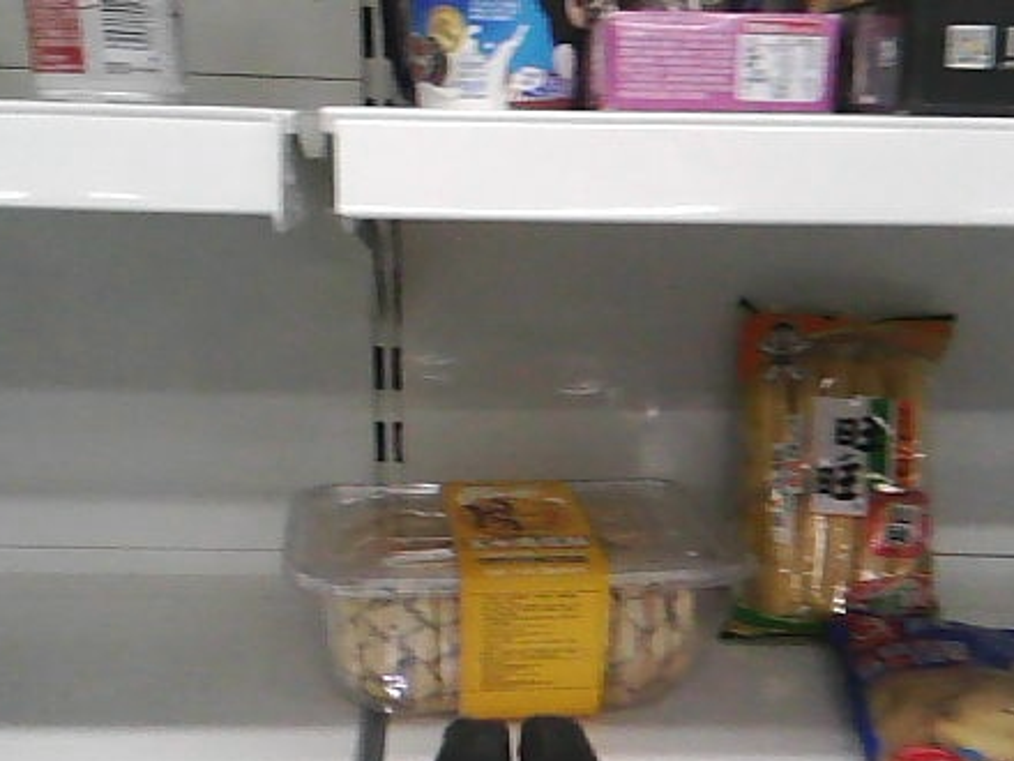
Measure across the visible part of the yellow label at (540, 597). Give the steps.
True size: about 6.9 cm
Endpoints: (461, 602), (606, 593)
Size in pixels = sqrt((606 - 461)^2 + (602 - 593)^2) = 145 px
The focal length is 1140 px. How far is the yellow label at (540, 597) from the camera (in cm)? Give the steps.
Distance = focal length * true size / size in pixels = 1140 * 6.9 / 145 = 54.2 cm
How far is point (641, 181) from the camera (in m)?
0.327
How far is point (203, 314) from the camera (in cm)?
70.2
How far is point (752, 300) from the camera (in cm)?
71.1
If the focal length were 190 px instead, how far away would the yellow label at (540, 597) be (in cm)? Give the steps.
Distance = focal length * true size / size in pixels = 190 * 6.9 / 145 = 9.0 cm
